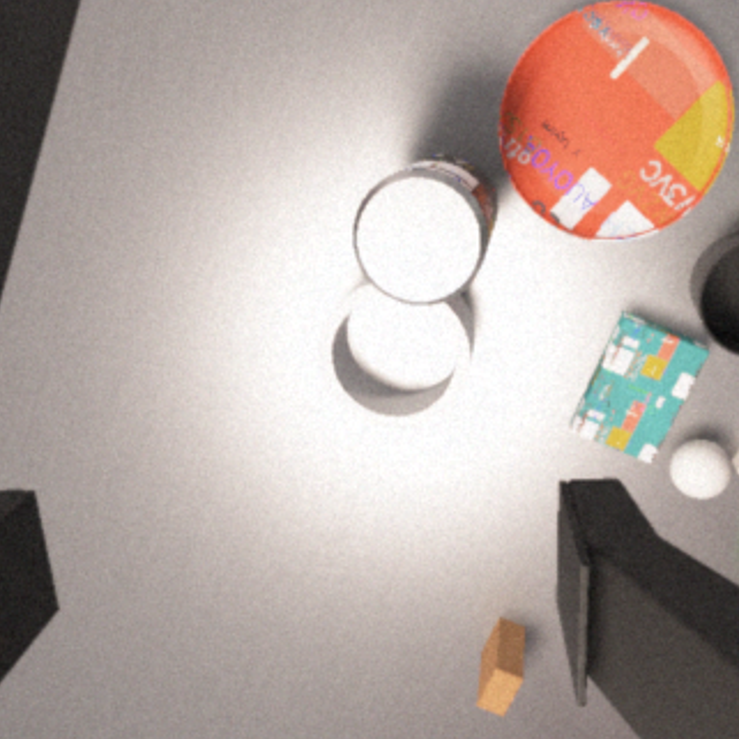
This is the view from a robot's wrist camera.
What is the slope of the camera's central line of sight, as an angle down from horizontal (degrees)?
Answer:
68
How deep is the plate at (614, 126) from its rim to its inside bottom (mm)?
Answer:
9
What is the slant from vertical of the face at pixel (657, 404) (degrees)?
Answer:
90
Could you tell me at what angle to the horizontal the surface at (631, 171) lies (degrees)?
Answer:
0
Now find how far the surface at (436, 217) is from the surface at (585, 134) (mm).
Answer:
145
